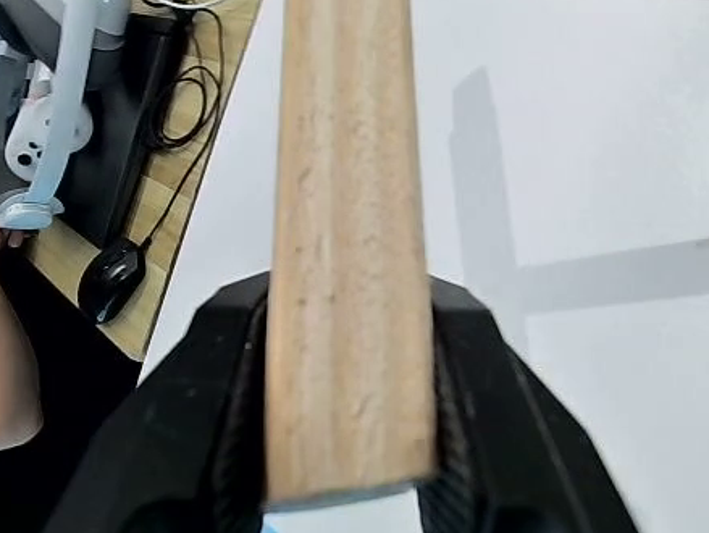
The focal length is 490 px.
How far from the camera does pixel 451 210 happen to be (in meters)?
0.33

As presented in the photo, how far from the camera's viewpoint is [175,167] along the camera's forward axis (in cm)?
51.9

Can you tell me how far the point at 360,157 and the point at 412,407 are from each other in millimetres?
38

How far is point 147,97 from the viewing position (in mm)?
529

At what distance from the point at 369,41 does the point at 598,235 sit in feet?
0.80

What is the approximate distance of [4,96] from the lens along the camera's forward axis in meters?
0.62

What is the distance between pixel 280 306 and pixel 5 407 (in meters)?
0.71

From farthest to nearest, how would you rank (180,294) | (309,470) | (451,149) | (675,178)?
(180,294) > (451,149) > (675,178) > (309,470)

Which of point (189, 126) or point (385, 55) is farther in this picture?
point (189, 126)

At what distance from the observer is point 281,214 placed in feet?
0.24

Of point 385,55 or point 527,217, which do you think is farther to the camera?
point 527,217

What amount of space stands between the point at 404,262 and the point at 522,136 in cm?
27.6

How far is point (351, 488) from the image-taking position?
61 mm

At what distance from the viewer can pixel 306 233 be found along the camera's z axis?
7.1 centimetres

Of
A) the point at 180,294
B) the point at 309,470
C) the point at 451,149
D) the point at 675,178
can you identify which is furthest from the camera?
the point at 180,294

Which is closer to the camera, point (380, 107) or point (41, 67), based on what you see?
point (380, 107)

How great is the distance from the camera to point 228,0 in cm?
50.0

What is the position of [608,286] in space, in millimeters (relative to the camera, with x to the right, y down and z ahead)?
(142, 11, 277)

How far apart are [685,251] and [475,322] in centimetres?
24.6

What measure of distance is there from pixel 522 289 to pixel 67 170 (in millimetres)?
560

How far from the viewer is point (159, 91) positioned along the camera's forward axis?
20.89 inches

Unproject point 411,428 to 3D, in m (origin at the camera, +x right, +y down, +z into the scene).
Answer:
(0.007, 0.021, 0.062)

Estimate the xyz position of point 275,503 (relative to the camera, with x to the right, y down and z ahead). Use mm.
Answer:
(-10, 31, 63)
